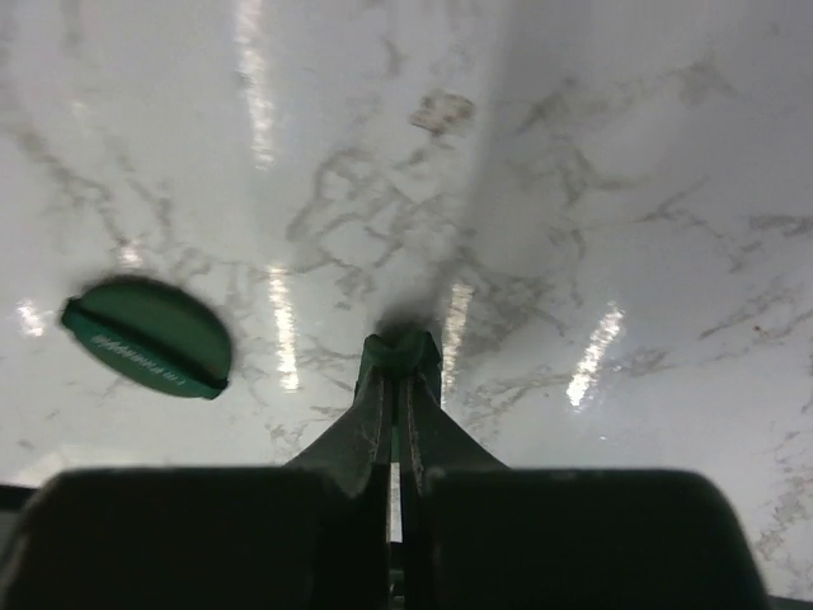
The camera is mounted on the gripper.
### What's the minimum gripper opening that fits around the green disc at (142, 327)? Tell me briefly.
Something like 4.9cm.

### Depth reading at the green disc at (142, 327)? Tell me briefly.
Its depth is about 15.3cm.

